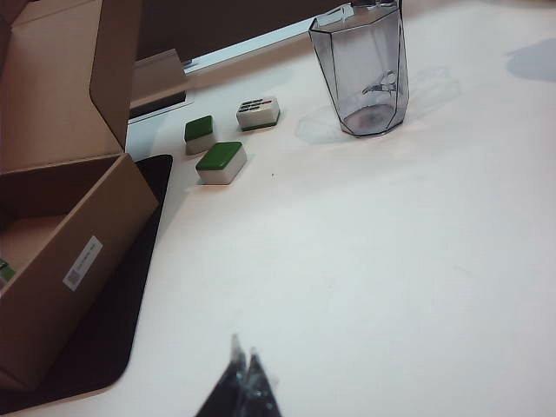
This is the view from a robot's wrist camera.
Input: Distance, please: fingertips to the small cardboard box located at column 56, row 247. (Unit: inches) Return JSON.
Output: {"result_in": 8.8}
